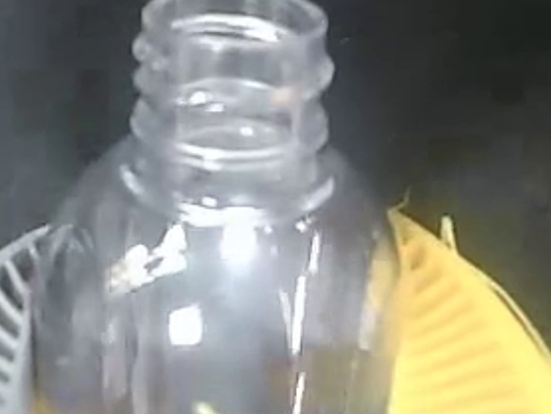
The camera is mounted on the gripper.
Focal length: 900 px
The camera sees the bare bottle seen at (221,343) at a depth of 9.8 centimeters.
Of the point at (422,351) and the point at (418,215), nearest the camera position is the point at (422,351).
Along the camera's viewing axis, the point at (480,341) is 10.6 centimeters out.
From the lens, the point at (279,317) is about 10.0 centimeters away.
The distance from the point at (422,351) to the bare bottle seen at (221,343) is 2.4 centimeters.
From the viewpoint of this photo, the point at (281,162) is 10.2 centimeters away.
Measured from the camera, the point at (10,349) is 10.3 centimeters away.
